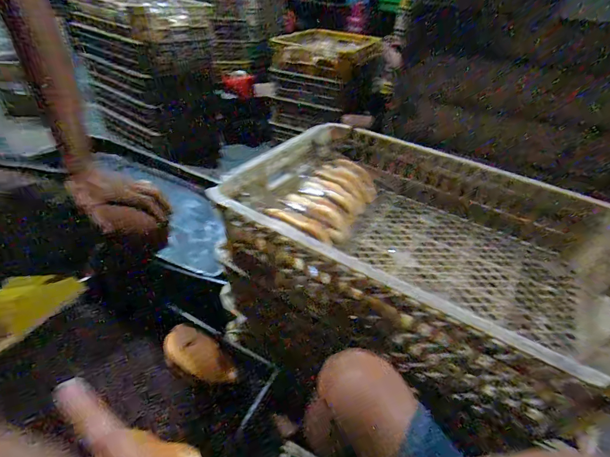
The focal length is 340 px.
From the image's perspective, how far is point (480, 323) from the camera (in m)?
0.37

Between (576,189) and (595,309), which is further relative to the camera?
(576,189)

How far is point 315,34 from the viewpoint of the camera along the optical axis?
1492 mm

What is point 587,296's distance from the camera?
20.65 inches

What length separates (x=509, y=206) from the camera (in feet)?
2.20

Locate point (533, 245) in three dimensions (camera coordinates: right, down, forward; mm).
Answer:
(437, 32, 654)

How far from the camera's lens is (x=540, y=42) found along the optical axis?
0.53m

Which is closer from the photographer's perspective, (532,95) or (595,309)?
(595,309)

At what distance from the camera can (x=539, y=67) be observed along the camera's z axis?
1.780 ft

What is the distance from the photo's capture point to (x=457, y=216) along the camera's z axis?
725mm

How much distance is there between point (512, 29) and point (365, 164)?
35.3 centimetres

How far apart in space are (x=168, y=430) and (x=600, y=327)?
25.15 inches

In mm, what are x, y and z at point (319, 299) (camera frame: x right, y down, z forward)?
(21, 106, 513)

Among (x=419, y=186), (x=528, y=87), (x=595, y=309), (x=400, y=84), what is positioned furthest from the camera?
(x=400, y=84)

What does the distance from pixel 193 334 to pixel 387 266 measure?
1.173 feet

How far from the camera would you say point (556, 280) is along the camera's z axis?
1.939 feet

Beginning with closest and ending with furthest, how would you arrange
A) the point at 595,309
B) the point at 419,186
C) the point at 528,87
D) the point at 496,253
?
the point at 595,309 < the point at 528,87 < the point at 496,253 < the point at 419,186

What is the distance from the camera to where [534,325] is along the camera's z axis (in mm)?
514

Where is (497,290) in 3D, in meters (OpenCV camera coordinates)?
(0.323, 0.104, 0.572)

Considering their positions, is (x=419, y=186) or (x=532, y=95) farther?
(x=419, y=186)

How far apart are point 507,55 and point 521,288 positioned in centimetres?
42.2

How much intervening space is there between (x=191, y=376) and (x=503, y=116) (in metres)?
0.76

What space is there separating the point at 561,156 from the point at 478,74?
0.26m
